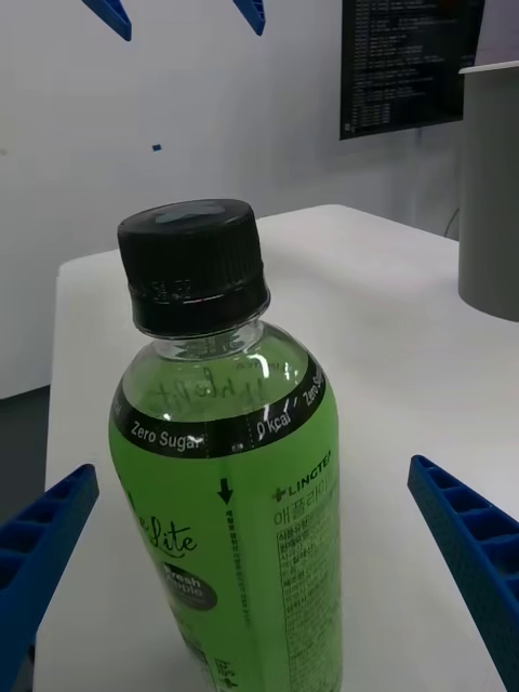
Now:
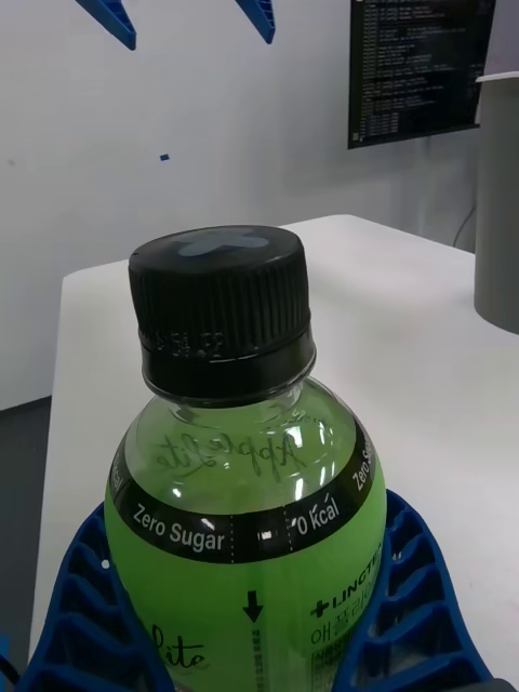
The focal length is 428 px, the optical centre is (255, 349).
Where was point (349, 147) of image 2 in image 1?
[341, 138]
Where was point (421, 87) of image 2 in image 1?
[412, 78]
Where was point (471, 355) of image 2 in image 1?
[454, 337]
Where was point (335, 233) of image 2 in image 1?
[326, 222]
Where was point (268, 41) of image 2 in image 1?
[258, 33]
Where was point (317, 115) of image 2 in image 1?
[309, 105]
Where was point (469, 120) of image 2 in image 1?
[458, 112]
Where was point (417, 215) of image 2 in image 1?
[409, 206]
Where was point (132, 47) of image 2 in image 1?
[127, 38]
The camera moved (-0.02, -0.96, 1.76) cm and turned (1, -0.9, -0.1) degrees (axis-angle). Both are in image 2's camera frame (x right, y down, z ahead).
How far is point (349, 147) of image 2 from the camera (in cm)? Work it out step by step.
Same point in image 1: (341, 138)
Lens distortion: small
Corrected for the turn = (341, 138) rotated by (-1, 0.9, 0.1) degrees = (348, 147)
Parallax in x = 348 - 349 = -1 px, too small to triangulate
Estimated depth ≈ 143.0 cm
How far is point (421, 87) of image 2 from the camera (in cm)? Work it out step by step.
Same point in image 1: (412, 78)
Lens distortion: too large to triangulate
Estimated depth ≈ 142.9 cm
